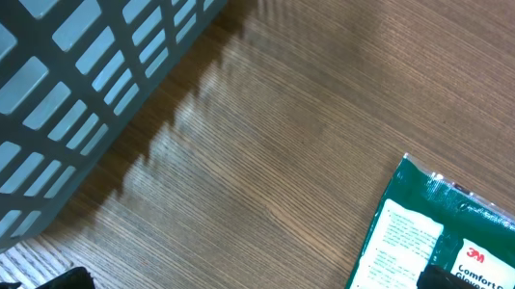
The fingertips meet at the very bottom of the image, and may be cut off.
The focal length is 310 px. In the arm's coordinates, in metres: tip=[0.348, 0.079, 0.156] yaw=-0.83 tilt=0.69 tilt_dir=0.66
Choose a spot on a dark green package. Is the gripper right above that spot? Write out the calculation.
Dark green package: pixel (438, 226)
Going straight down, the gripper lands at: (243, 260)
Error right in the image ≈ 0.166 m
Error up in the image ≈ 0.030 m
Image right, in the arm's axes = (cos(yaw), sin(yaw)) = (cos(-0.83), sin(-0.83)) = (0.675, -0.738)
Image up, in the arm's axes = (-sin(yaw), cos(yaw)) = (0.738, 0.675)
Move = error right * image right + error up * image up = 0.166 * (0.675, -0.738) + 0.030 * (0.738, 0.675) = (0.134, -0.102) m
Goal = tip + move = (0.348, 0.079) + (0.134, -0.102) = (0.482, -0.023) m
Length of the move = sqrt(0.134^2 + (-0.102)^2) = 0.168 m
Lined up (within 0.02 m)? 0.168 >= 0.02, so no
